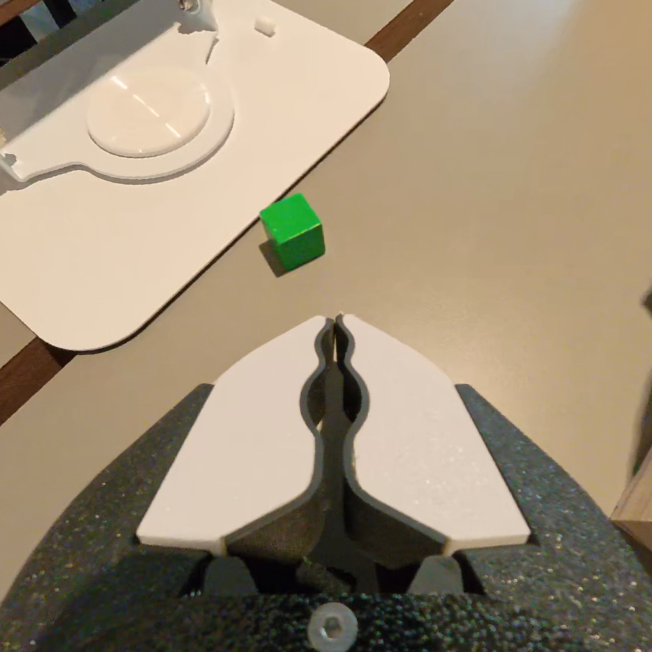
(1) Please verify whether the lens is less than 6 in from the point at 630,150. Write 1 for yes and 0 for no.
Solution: 0
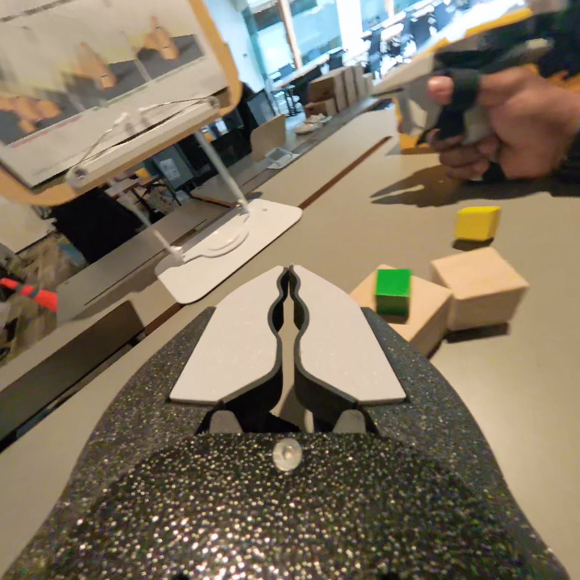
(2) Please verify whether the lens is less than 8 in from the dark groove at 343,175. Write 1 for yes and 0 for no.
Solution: 0
